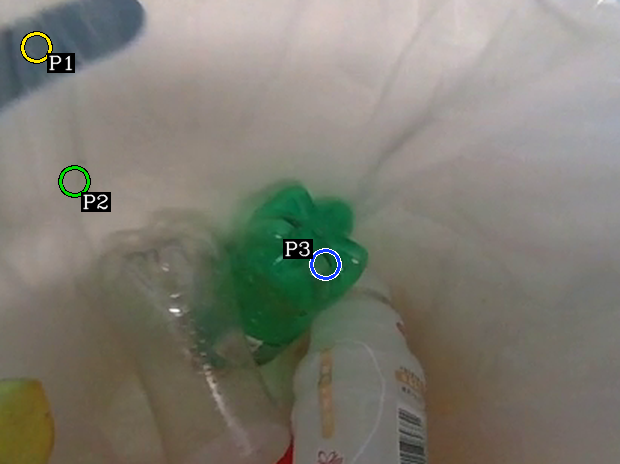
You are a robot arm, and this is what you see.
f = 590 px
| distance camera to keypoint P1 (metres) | 0.184 |
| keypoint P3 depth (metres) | 0.287 |
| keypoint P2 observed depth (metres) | 0.233 |
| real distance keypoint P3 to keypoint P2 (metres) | 0.119 |
